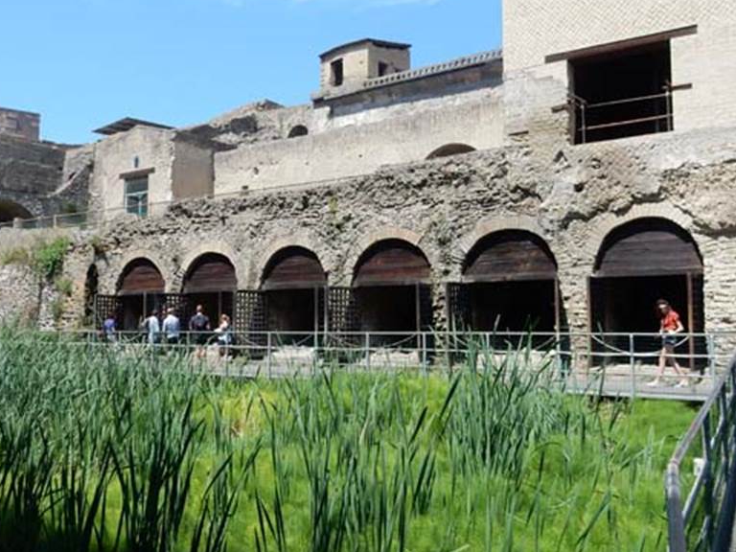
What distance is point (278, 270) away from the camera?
17.2 metres

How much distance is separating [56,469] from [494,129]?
16158 millimetres

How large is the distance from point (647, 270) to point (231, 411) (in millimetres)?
7881

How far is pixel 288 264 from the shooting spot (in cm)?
1703

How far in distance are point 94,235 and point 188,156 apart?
494 centimetres

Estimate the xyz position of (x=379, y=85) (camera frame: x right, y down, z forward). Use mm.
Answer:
(464, -7394, 28944)

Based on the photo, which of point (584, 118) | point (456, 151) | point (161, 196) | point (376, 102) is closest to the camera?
point (584, 118)

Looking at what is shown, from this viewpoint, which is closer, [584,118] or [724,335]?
[724,335]

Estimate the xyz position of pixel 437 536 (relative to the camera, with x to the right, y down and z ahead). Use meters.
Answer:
(0.40, 1.49, 4.31)

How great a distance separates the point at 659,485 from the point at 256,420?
12.7ft

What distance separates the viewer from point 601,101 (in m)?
17.3

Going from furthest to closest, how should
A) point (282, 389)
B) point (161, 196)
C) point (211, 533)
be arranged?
point (161, 196), point (282, 389), point (211, 533)

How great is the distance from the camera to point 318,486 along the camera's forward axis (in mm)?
3744

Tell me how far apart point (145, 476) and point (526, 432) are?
262cm

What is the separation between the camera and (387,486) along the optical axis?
3.89 meters

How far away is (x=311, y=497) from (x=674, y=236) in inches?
400

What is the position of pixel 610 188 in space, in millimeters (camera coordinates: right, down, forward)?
(4137, -1495, 12709)

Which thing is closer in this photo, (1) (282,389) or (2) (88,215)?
(1) (282,389)

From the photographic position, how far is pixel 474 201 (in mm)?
14159

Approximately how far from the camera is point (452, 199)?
1443 centimetres

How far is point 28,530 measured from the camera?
3.96 metres

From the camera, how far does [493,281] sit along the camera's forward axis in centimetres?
1396

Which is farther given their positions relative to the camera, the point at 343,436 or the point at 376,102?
the point at 376,102
